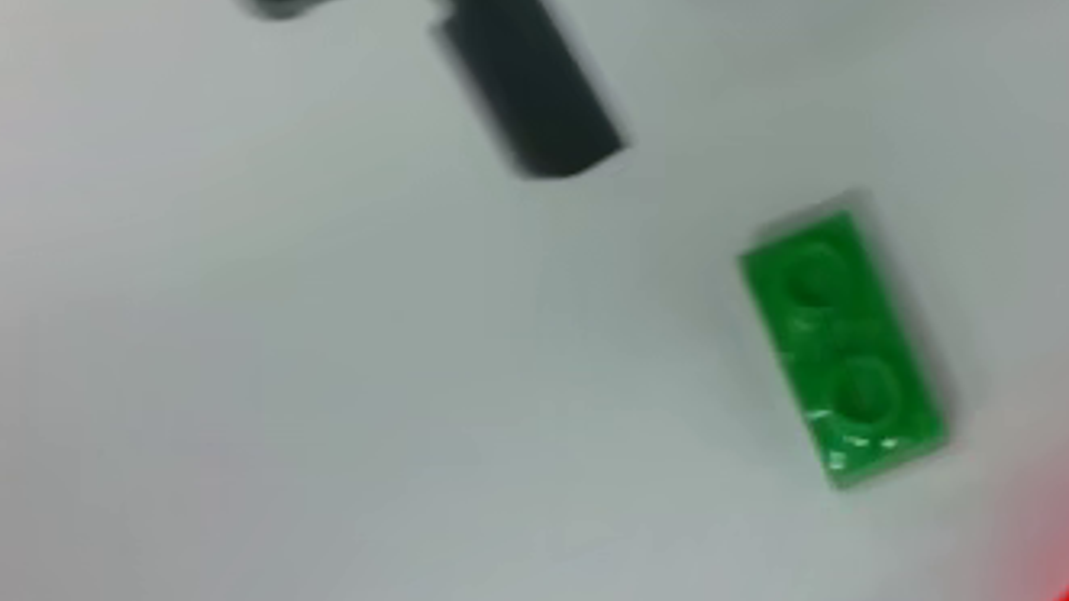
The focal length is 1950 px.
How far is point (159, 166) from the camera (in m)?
0.279
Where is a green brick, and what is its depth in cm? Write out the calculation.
Pixel: (847, 347)
Endpoints: (793, 224), (896, 468)
Apparent size = √((896 - 793)² + (468 - 224)²) = 265 px
True size ≈ 3.3 cm
Depth = focal length × true size / apparent size = 1950 × 3.3 / 265 = 24.3 cm
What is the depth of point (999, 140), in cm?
25.6
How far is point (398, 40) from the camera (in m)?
0.277
